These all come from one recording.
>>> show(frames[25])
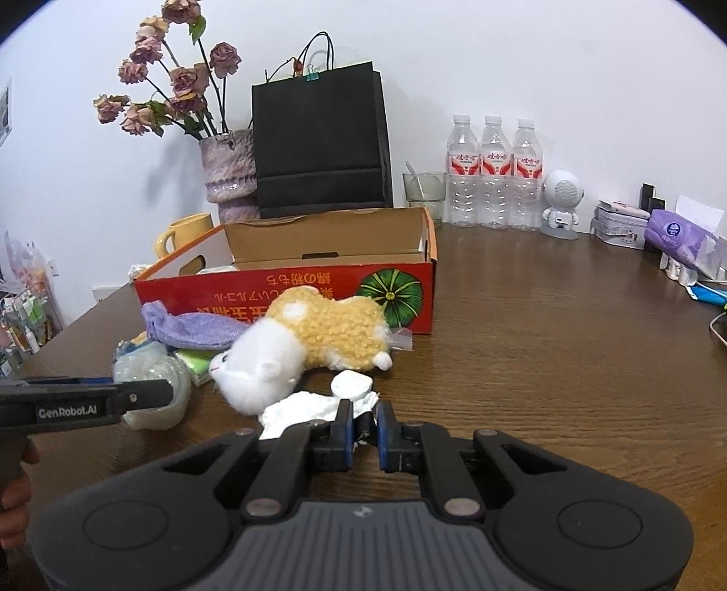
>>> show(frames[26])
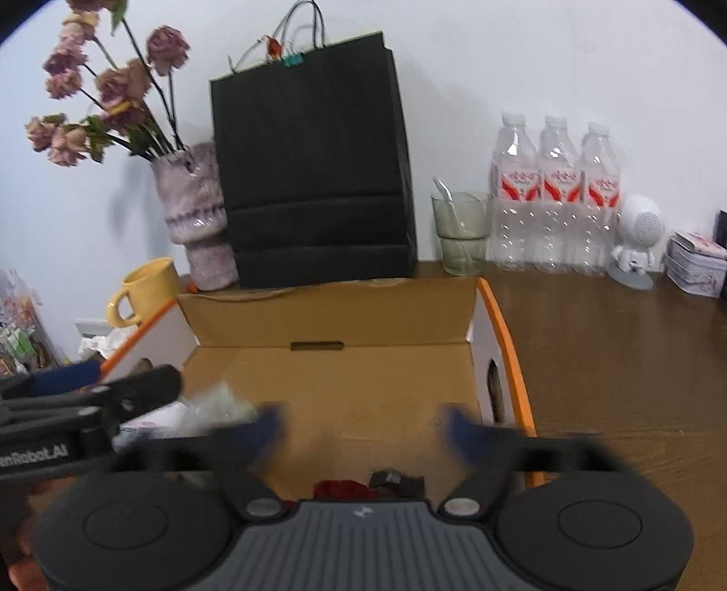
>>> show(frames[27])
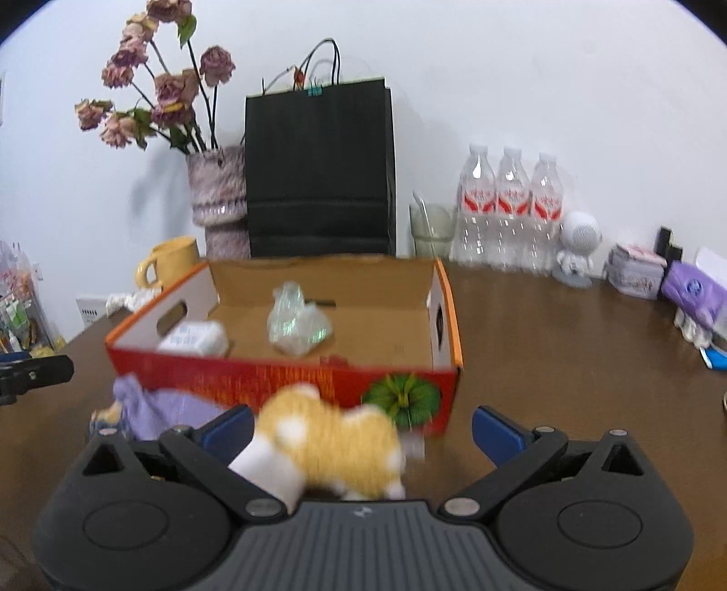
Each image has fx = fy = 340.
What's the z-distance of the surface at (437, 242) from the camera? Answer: 57 cm
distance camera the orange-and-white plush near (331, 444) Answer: 20 cm
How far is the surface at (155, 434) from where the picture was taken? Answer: 20 cm
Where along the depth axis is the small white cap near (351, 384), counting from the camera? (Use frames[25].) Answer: 24 cm
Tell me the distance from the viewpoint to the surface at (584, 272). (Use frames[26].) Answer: 43 cm
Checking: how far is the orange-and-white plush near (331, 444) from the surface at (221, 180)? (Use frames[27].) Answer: 54 cm
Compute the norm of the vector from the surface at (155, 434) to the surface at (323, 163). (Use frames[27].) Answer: 46 cm
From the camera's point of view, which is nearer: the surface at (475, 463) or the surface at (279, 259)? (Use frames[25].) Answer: the surface at (475, 463)
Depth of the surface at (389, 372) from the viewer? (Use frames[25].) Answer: 27 cm
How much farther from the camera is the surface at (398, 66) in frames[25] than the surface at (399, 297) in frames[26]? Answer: 22 cm
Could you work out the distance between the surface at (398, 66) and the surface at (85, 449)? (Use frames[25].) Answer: 77 cm
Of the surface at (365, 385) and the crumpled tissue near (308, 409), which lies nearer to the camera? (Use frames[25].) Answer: the crumpled tissue near (308, 409)
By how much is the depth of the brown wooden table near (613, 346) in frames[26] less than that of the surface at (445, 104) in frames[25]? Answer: 26 cm
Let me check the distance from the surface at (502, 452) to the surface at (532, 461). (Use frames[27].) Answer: 4 cm
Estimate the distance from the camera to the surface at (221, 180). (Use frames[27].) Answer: 54 cm
